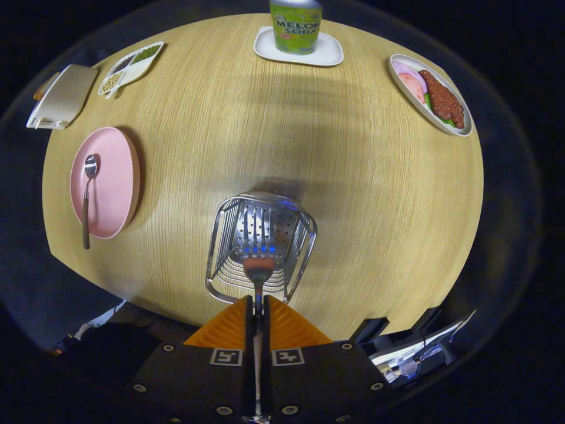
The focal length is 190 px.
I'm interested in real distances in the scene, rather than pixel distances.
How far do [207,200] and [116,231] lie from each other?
0.167 meters

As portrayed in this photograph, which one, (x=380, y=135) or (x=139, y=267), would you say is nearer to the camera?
(x=380, y=135)

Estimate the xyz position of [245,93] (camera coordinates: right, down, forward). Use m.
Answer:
(-0.042, -0.180, 0.205)

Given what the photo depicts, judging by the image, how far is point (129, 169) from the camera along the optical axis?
216 mm

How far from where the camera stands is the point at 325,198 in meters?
0.228

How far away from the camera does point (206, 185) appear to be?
230 millimetres

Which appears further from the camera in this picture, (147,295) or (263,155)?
(147,295)

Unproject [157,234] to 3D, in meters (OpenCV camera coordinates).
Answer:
(-0.186, 0.038, 0.243)

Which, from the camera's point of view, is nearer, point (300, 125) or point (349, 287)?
point (300, 125)

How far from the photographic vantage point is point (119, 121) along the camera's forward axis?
0.208m

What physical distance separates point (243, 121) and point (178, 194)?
14.0cm

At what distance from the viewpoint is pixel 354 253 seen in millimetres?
240

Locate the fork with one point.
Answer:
(258,277)

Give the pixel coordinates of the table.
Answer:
(348, 194)

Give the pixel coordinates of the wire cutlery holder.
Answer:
(261, 247)

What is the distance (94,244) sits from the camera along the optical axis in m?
0.249

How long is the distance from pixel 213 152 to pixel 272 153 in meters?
0.075

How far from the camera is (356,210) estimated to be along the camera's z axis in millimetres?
229

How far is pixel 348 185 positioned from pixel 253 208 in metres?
0.118

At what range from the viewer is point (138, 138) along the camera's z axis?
8.53 inches

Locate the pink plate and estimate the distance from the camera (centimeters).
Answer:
(115,182), 22.1 centimeters
